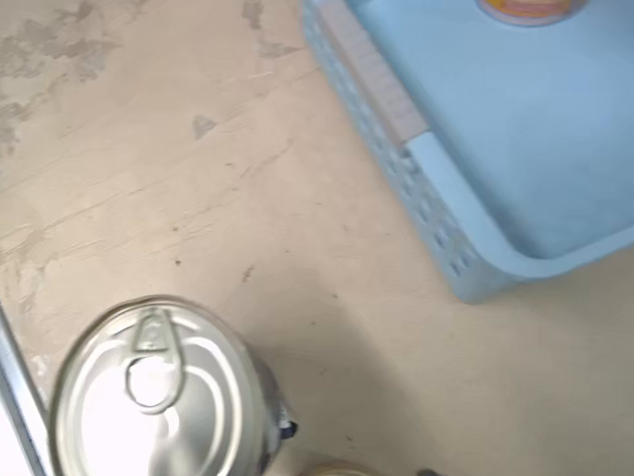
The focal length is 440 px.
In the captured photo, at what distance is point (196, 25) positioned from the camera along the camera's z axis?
1.075 ft

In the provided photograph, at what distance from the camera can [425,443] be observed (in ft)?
0.78

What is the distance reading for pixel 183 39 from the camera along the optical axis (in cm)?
32.3

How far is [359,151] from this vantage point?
0.29m

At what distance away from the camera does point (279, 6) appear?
33.1 centimetres

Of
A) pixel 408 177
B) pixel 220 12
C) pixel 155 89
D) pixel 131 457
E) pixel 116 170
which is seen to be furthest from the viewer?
pixel 220 12

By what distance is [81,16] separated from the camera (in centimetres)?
33.4

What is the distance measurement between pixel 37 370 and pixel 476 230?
0.816 feet

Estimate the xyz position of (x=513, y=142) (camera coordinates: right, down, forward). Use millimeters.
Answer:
(105, -50, 291)

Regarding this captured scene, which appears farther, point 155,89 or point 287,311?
point 155,89

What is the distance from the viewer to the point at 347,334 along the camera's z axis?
25.4cm

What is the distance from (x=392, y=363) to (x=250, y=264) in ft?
0.30

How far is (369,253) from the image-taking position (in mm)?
269

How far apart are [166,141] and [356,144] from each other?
0.13 m

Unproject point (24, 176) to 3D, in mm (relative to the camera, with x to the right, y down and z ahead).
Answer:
(-214, -43, 286)

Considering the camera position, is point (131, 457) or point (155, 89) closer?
point (131, 457)

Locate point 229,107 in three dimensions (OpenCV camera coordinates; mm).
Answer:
(-62, -84, 303)

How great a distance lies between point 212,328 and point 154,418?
0.03 m

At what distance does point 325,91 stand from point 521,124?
113mm

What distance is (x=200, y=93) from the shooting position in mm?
307

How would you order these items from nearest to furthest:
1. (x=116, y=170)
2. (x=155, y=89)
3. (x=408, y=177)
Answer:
(x=408, y=177) < (x=116, y=170) < (x=155, y=89)

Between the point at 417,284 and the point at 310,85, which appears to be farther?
the point at 310,85

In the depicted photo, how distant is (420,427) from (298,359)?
0.218 feet
